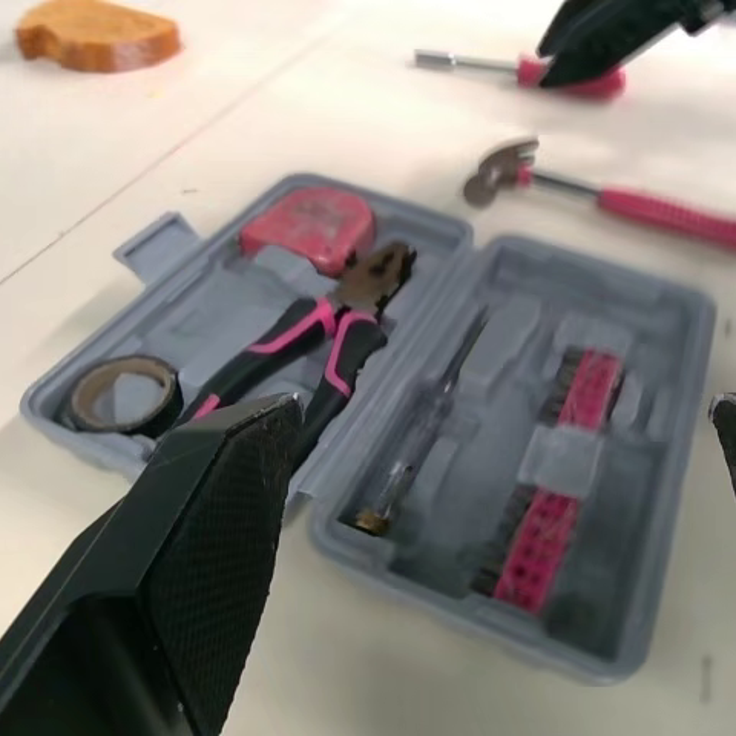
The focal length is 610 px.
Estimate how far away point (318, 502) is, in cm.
21.6
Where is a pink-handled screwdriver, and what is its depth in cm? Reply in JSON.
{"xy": [526, 69], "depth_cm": 48.8}
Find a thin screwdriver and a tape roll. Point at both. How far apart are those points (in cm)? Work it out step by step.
Thin screwdriver: pixel (431, 407), depth ≈ 25.4 cm
Tape roll: pixel (94, 384), depth ≈ 25.3 cm
Offset across the image ≈ 14.1 cm
Depth offset = 25.4 - 25.3 = 0.1 cm
Total distance = sqrt(offset across the image^2 + depth offset^2) = sqrt(14.1^2 + 0.1^2) = 14.1 cm
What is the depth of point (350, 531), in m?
0.211
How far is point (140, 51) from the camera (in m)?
0.468
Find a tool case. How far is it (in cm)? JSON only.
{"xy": [554, 299], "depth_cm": 30.7}
